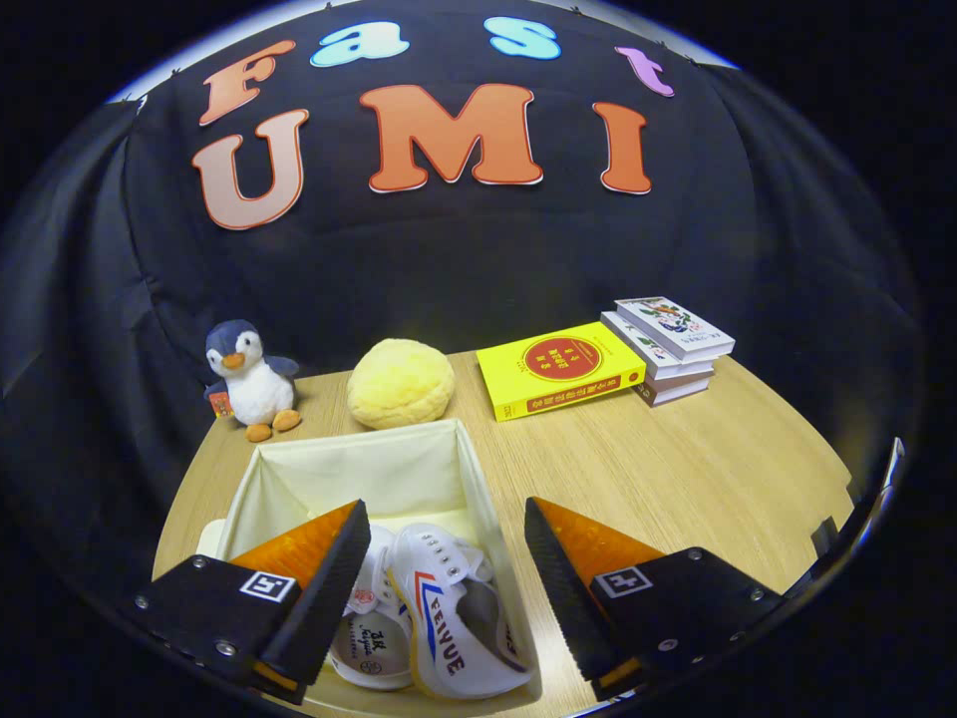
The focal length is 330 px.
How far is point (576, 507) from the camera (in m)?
0.34
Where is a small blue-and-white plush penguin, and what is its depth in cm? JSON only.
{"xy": [248, 378], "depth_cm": 47.8}
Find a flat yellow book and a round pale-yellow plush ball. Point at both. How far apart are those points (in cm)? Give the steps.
Flat yellow book: pixel (558, 369), depth ≈ 50.5 cm
Round pale-yellow plush ball: pixel (400, 384), depth ≈ 44.2 cm
Offset across the image ≈ 24.6 cm
Depth offset = 50.5 - 44.2 = 6.3 cm
Total distance = √(offset across the image² + depth offset²) = √(24.6² + 6.3²) = 25.4 cm
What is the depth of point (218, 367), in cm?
44.2
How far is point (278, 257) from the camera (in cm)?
62.4
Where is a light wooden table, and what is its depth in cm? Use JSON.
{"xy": [675, 468], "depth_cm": 34.9}
